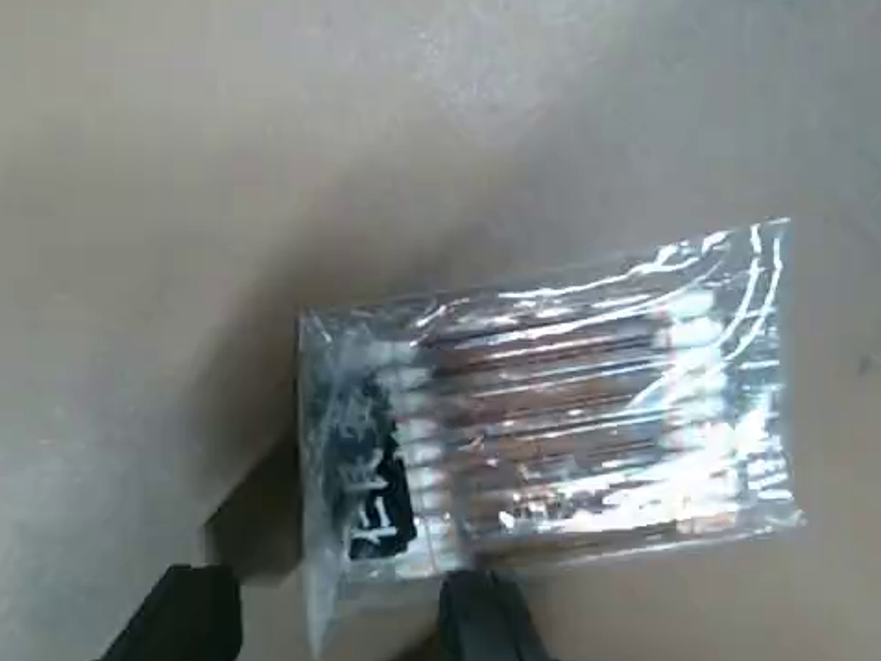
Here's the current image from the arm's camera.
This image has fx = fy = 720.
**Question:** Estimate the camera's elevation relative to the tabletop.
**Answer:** The camera is at 156 mm.

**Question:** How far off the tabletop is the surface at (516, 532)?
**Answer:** It's 0 mm up.

